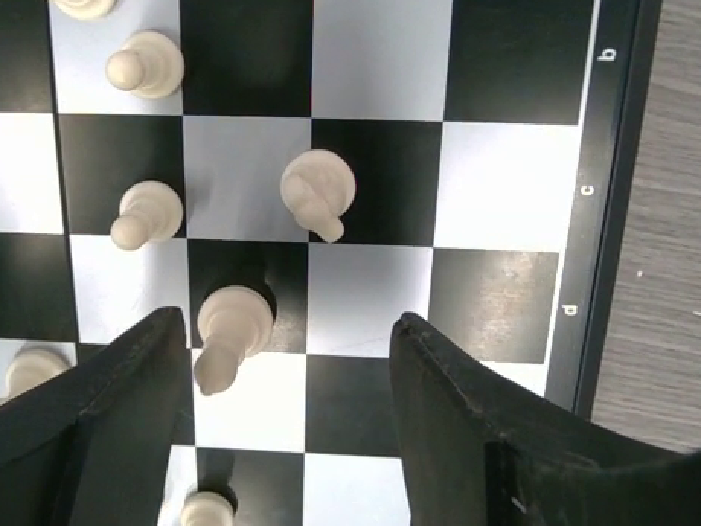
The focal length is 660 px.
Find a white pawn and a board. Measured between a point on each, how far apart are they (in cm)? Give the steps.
White pawn: at (319, 183), depth ≈ 14.9 cm
Board: at (395, 5), depth ≈ 15.0 cm
Gap across the image ≈ 4.4 cm
Depth gap = 15.0 - 14.9 = 0.1 cm
Straight-line distance = sqrt(gap across the image^2 + depth gap^2) = sqrt(4.4^2 + 0.1^2) = 4.4 cm
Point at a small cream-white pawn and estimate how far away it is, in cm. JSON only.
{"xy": [148, 221], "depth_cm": 15.2}
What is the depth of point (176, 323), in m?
0.135
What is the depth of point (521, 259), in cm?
16.6
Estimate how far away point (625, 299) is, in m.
0.184
